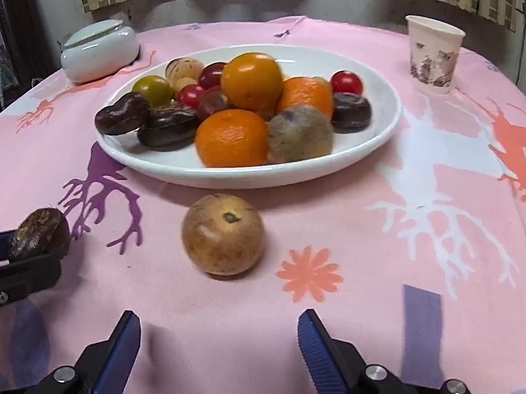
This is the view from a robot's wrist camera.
1. Before the grasp: does the tan round fruit fit within a 4 inches grip aperture?
Yes
2. Can you see whether the tan round fruit or the paper cup is farther from the camera?
The paper cup
3. Tell me the distance between the camera and the white plate. [inches]
5.7 inches
